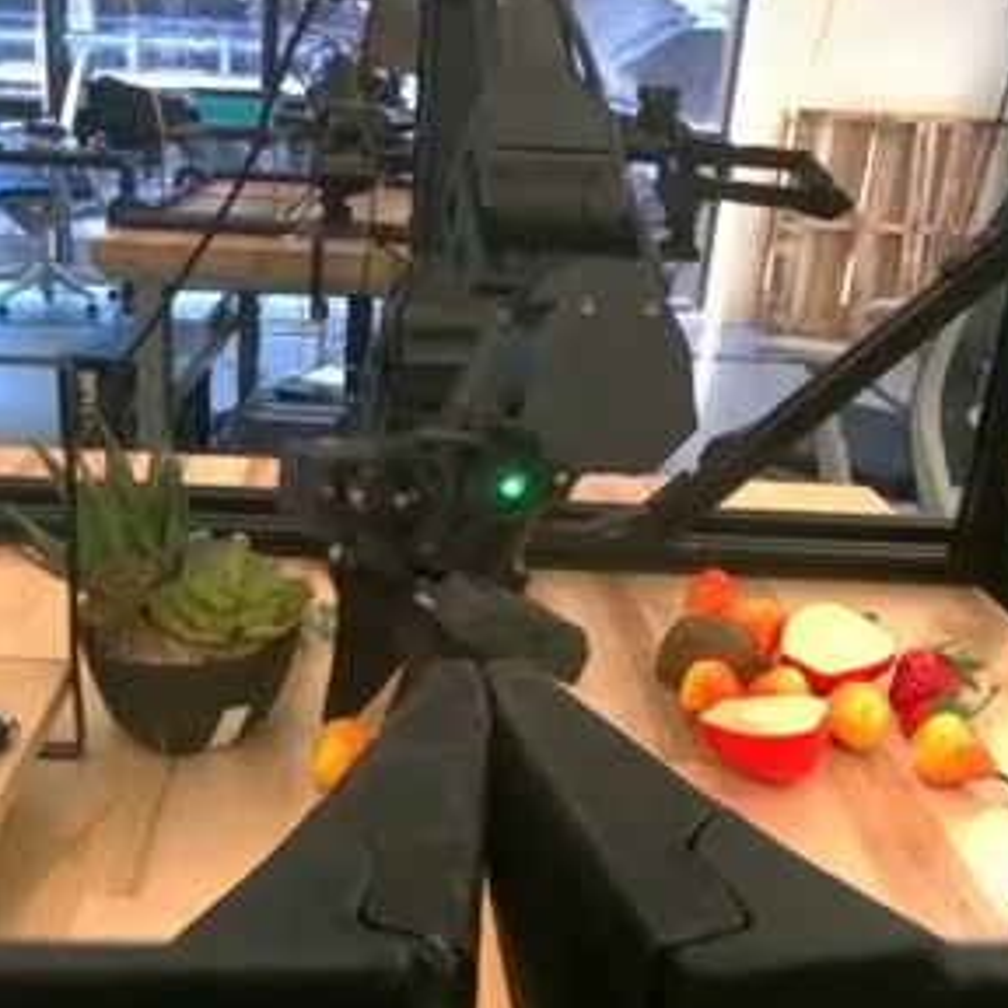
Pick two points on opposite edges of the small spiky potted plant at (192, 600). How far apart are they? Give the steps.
True size ≈ 13.9 cm
Endpoints: (162, 455), (223, 743)
Size in the image = √((223 − 162)² + (743 − 455)²) = 294 px
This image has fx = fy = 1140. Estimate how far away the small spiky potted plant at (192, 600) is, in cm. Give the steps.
Depth = focal length × true size ÷ size in the image = 1140 × 13.9 ÷ 294 = 53.9 cm
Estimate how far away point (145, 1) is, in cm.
373.0
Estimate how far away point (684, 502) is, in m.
0.726
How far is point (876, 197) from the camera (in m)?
3.974
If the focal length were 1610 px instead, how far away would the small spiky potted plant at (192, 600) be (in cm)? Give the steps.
Depth = focal length × true size ÷ size in the image = 1610 × 13.9 ÷ 294 = 76.1 cm
